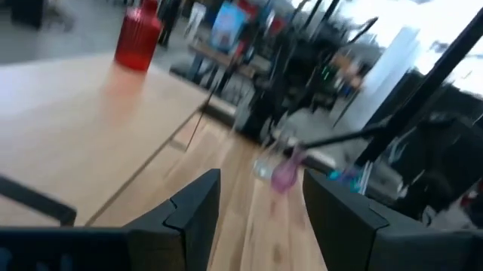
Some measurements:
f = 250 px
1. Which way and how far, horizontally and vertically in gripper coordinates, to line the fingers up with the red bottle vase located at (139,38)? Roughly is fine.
left 18 centimeters / up 7 centimeters
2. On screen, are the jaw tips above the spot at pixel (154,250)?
yes
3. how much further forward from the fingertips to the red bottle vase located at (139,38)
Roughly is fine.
34 centimeters
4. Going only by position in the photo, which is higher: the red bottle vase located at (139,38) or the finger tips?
the red bottle vase located at (139,38)
